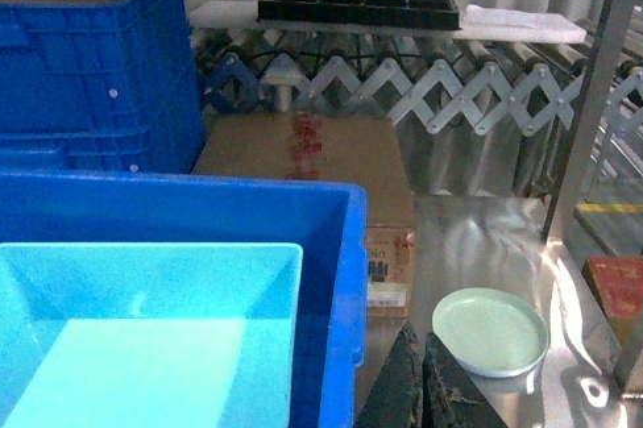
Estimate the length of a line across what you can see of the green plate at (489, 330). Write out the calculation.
Actual span: about 19.3 cm
Edges: (452, 292), (530, 371)
Span in the image = sqrt((530 - 452)^2 + (371 - 292)^2) = 111 px
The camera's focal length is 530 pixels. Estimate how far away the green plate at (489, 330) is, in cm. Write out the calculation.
Distance from the camera = focal length * actual span / span in the image = 530 * 19.3 / 111 = 92.2 cm
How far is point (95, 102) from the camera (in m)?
0.686
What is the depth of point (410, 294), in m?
0.893
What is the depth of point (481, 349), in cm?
85.1
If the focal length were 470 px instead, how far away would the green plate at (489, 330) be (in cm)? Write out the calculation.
Distance from the camera = focal length * actual span / span in the image = 470 * 19.3 / 111 = 81.7 cm
